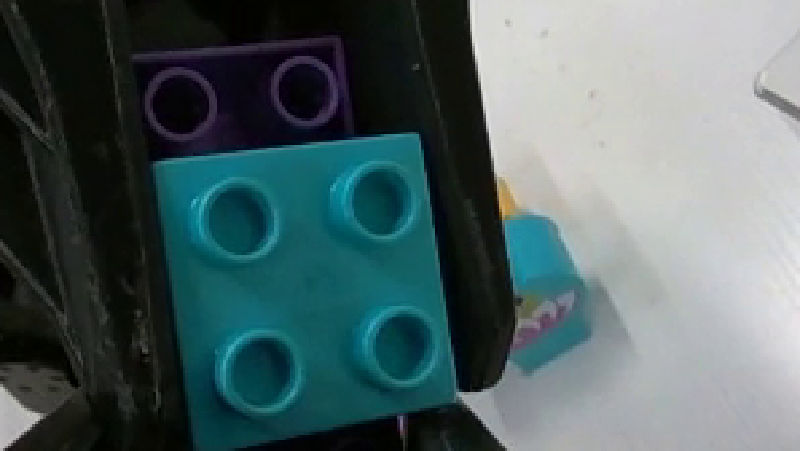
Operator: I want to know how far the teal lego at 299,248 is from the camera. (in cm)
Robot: approximately 11.6 centimeters
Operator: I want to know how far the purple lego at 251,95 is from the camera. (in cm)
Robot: approximately 13.2 centimeters
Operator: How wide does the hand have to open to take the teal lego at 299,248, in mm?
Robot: approximately 30 millimeters
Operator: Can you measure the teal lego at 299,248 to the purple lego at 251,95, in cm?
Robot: approximately 2.6 centimeters
